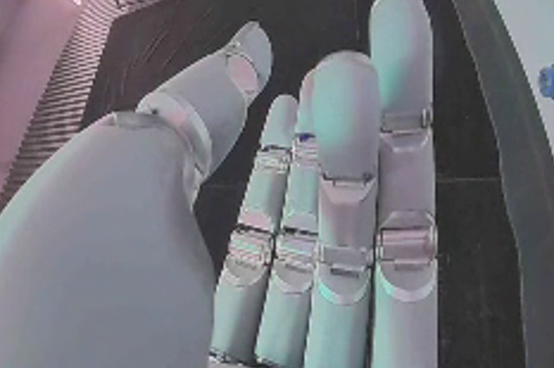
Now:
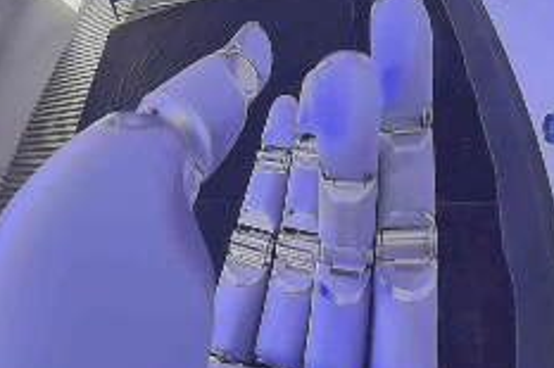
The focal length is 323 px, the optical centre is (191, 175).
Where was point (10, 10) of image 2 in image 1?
[12, 6]
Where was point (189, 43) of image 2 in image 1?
[191, 31]
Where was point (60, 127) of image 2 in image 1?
[64, 120]
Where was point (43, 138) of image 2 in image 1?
[48, 132]
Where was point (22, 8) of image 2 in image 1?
[24, 3]
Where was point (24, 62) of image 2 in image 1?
[27, 57]
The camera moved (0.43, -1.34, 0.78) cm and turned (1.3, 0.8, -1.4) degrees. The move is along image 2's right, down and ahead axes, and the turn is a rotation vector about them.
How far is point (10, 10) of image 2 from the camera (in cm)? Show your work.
In image 1: (12, 6)
Lens distortion: too large to triangulate
Depth by eye ≈ 189.3 cm
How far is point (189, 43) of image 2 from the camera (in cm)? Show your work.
In image 1: (191, 31)
Lens distortion: too large to triangulate
Depth by eye ≈ 117.9 cm
